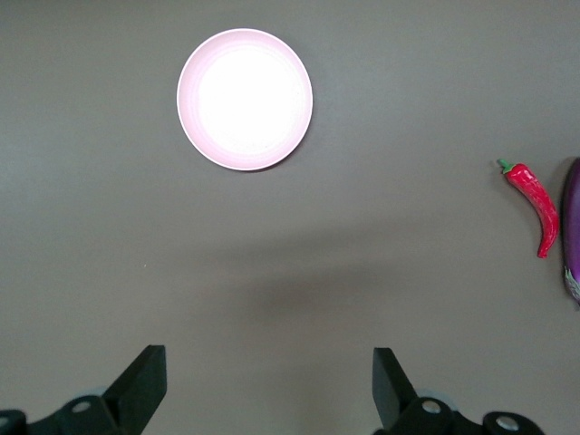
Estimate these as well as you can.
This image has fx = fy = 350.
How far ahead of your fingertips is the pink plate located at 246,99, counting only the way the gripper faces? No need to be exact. 38 centimetres ahead.
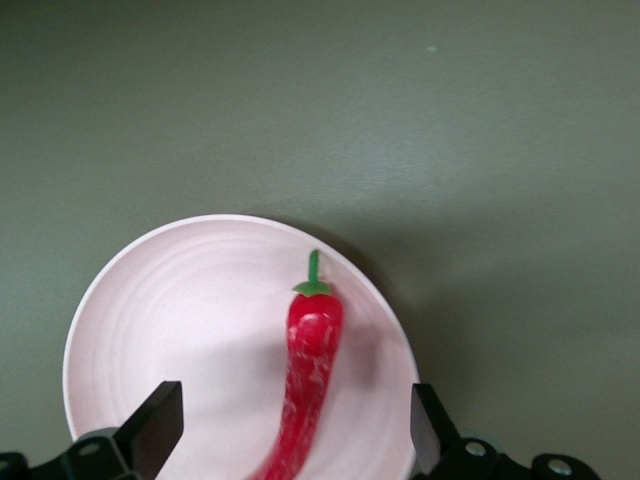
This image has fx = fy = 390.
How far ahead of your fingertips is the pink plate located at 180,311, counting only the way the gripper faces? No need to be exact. 6 centimetres ahead.
